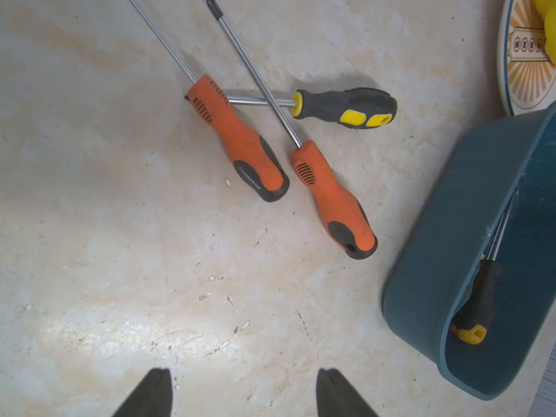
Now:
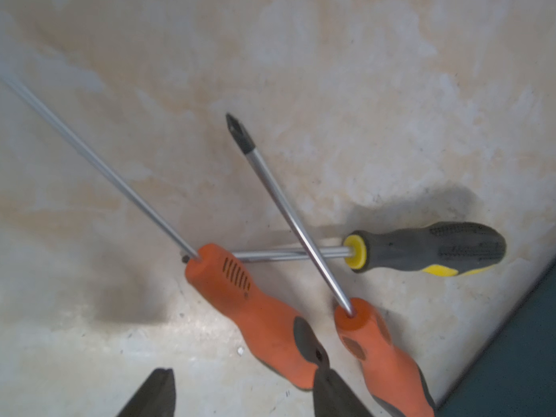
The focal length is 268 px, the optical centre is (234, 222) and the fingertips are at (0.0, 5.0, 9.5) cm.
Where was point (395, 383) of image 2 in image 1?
[338, 204]
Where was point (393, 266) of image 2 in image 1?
[321, 116]
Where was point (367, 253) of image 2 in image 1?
[302, 102]
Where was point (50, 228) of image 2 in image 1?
[104, 64]
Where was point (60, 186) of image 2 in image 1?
[111, 36]
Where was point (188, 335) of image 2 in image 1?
[191, 160]
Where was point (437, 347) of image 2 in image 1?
[378, 212]
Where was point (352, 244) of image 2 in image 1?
[294, 97]
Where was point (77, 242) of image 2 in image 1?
[120, 76]
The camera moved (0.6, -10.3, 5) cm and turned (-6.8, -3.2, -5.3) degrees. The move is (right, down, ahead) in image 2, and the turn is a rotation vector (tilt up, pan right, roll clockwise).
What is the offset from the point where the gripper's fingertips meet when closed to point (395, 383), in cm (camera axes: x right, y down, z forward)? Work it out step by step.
In image 1: (338, 204)
Lens distortion: small
With the camera's turn undone = (338, 204) rotated by (6.8, 3.2, 5.3) degrees = (360, 182)
Parallax in y = 182 - 383 = -201 px
Pixels from centre = 182 - 222 = -40 px
Depth = (focal length × move down - pixels from centre × move ahead) / parallax = (268 × (-10.3) - (-40) × 5) / (-201) = (-2760.4 - (-200)) / (-201) = -2560.4 / (-201) = 12.7 cm
Right of the camera ≈ 7.6 cm
Down from the camera ≈ 7.1 cm
Offset = (right, down, depth) - fingertips = (7.6, 7.1, 12.7) - (0.0, 5.0, 9.5) = (7.6, 2.1, 3.2) cm
Between the fingers? no
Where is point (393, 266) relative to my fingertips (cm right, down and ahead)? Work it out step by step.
In image 1: (321, 116)
Lens distortion: small, but non-square pixels can throw off triangulation
Depth ≈ 11.6 cm
Right of the camera = (x - centre x) × depth / focal length = (393 - 234) × 11.6 / 268 = 6.9 cm
Down from the camera = (y - centre y) × depth / focal length = (266 - 222) × 11.6 / 268 = 1.9 cm
Offset = (right, down, depth) - fingertips = (6.9, 1.9, 11.6) - (0.0, 5.0, 9.5) = (6.9, -3.1, 2.1) cm
Between the fingers? no
